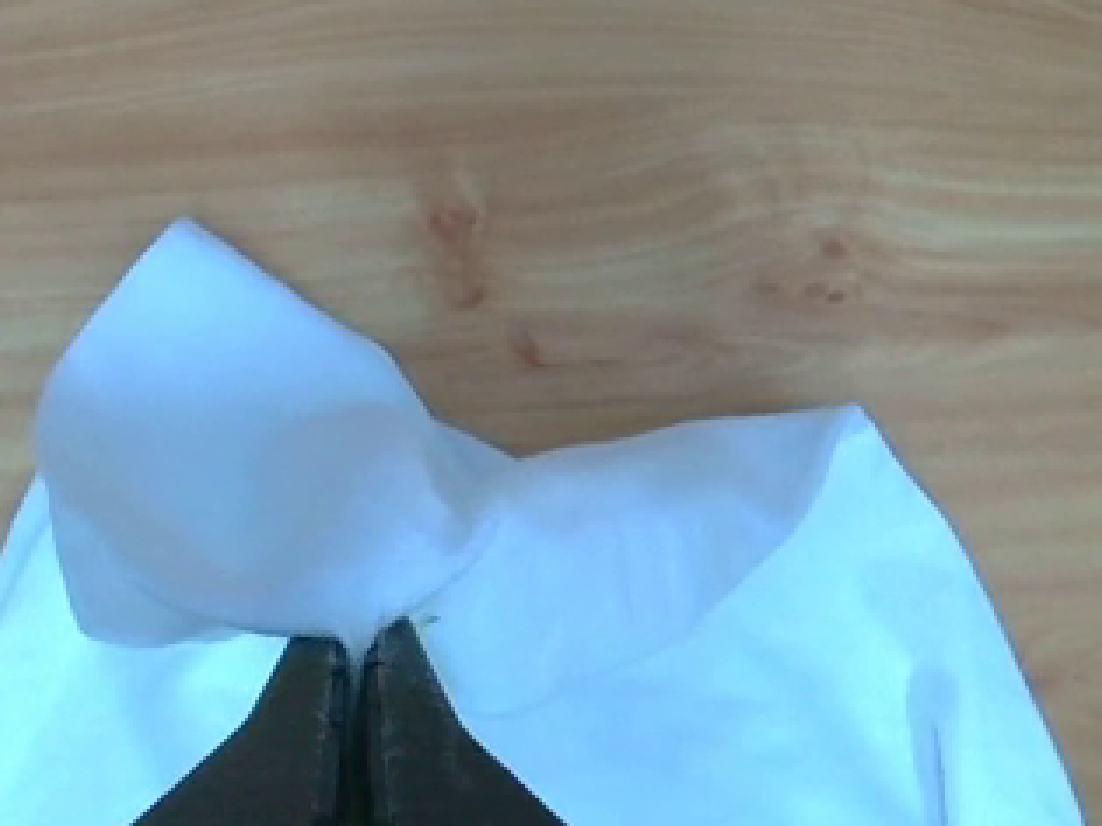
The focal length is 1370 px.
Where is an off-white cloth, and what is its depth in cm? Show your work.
Position in the image: (718, 635)
Edges: (3, 554), (988, 600)
Apparent span = √((988 - 3)² + (600 - 554)²) = 986 px
True span ≈ 23.8 cm
Distance = focal length · true span / apparent span = 1370 · 23.8 / 986 = 33.1 cm
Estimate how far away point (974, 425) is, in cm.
33.1
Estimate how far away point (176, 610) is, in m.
0.329
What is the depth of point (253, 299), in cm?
32.6
